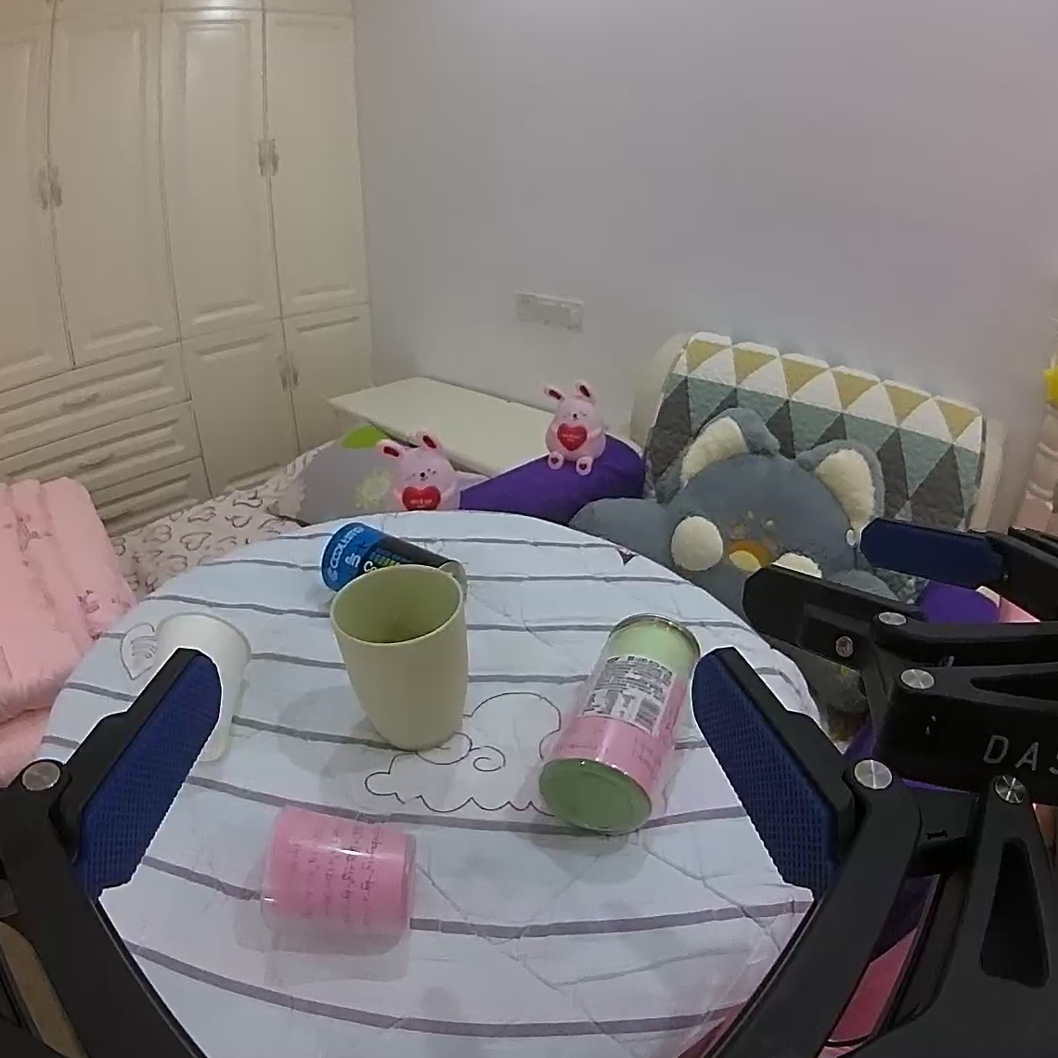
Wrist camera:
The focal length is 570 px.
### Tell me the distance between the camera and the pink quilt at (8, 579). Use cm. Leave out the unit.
81.6

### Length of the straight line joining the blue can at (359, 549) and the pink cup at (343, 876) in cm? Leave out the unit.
28.0

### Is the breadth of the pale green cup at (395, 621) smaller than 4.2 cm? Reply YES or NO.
NO.

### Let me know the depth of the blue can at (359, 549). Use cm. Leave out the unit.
46.0

